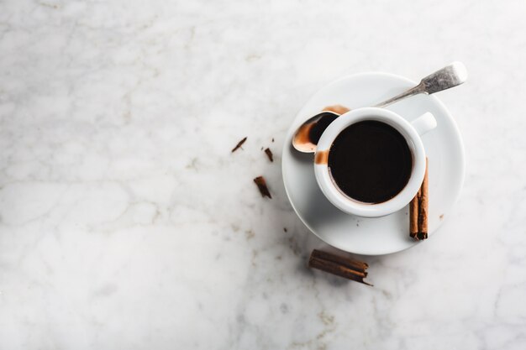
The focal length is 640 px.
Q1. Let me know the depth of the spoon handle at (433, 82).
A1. Approx. 16.6 inches.

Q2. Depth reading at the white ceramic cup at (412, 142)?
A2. Approx. 15.8 inches.

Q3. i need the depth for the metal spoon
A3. Approx. 16.7 inches.

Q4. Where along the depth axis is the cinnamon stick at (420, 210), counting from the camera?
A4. Approx. 17.0 inches.

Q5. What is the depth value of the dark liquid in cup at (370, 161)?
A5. Approx. 16.7 inches.

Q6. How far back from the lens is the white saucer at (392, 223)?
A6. Approx. 17.2 inches.

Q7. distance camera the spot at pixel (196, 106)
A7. Approx. 19.5 inches.

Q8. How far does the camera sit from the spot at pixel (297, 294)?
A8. Approx. 19.0 inches.

